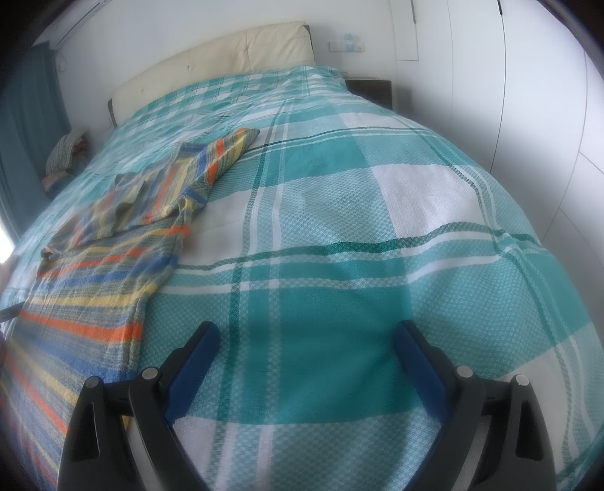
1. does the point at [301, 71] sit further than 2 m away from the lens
No
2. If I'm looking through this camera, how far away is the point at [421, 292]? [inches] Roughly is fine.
~4 in
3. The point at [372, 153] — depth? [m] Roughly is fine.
~0.19 m
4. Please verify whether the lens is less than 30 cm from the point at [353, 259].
Yes
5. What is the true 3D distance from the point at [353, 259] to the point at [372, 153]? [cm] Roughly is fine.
~12 cm
